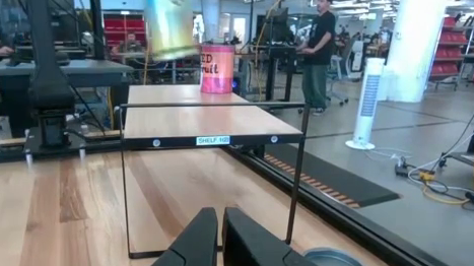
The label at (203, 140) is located 24.5 centimeters from the end effector's fingertips.
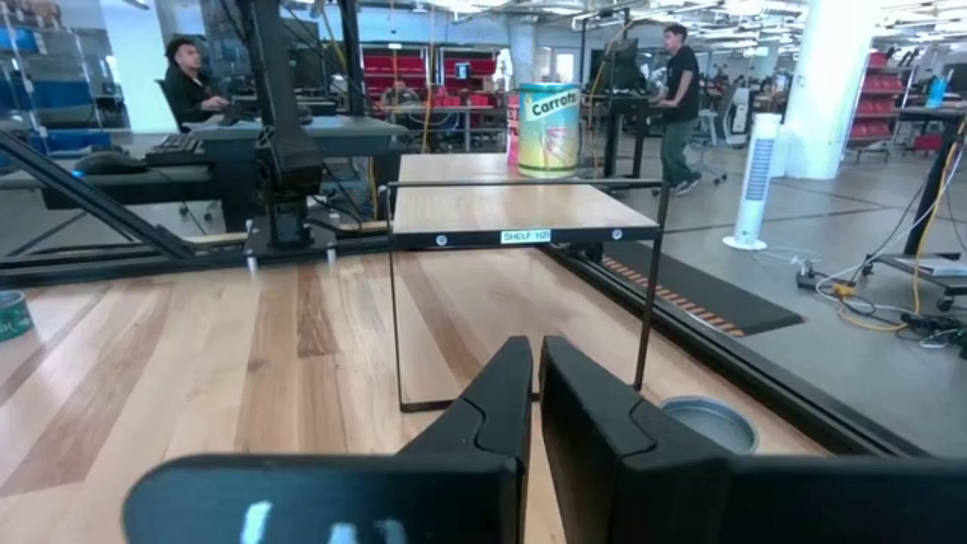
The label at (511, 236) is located 24.5 centimeters from the end effector's fingertips.
